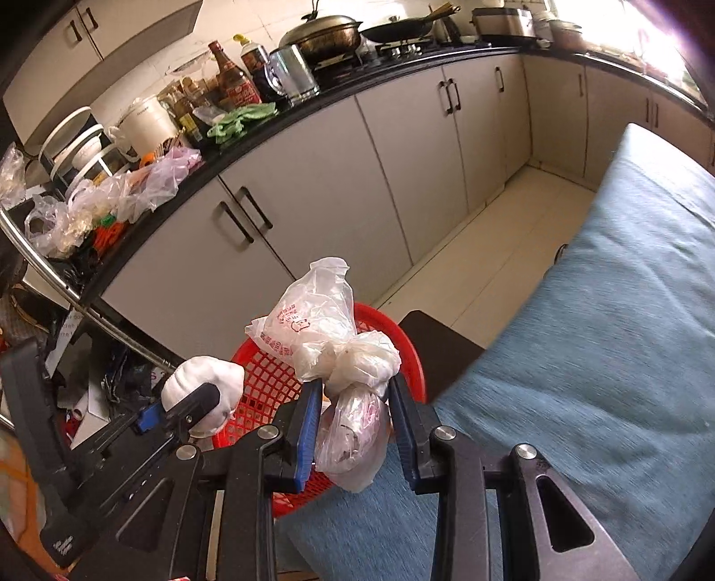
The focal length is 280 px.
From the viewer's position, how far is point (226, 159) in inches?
18.24

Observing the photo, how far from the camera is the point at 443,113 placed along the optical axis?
71.0 cm

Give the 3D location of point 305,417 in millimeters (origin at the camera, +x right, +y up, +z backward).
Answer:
(-15, -36, -84)

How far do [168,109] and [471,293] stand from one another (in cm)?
117.9

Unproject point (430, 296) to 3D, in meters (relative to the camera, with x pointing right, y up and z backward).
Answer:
(0.294, 0.049, -1.004)

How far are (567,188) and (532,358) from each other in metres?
1.573

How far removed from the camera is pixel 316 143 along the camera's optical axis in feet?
1.848

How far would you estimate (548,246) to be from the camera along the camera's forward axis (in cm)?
92.0

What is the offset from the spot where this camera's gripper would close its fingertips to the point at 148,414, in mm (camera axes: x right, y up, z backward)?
(-159, -45, -28)

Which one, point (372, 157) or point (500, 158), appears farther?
point (500, 158)

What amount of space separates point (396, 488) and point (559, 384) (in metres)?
0.089

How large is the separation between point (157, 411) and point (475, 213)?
130.6cm

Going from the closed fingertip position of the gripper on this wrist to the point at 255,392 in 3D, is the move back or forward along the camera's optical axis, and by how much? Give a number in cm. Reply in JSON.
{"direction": "forward", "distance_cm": 15.7}

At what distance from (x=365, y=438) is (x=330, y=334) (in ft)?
0.138

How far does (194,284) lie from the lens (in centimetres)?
57.1

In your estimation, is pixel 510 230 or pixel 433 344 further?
pixel 510 230

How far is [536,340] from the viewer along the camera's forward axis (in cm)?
11.4

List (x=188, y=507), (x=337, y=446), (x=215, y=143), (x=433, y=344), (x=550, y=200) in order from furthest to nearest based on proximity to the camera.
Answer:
(x=550, y=200), (x=215, y=143), (x=433, y=344), (x=337, y=446), (x=188, y=507)

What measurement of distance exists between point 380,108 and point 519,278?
2.507ft

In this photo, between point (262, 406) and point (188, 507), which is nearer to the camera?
point (188, 507)

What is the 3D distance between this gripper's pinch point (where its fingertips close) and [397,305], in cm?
91.9

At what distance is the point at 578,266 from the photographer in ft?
0.403

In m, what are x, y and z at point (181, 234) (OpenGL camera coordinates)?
(-0.366, 0.159, -0.493)

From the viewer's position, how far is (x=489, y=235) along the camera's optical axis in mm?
1060

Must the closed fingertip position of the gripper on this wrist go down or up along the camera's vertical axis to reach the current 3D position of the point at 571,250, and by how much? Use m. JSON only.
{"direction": "up", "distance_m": 0.074}

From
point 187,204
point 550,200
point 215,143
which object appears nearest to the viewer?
point 187,204

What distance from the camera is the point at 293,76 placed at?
47.8cm
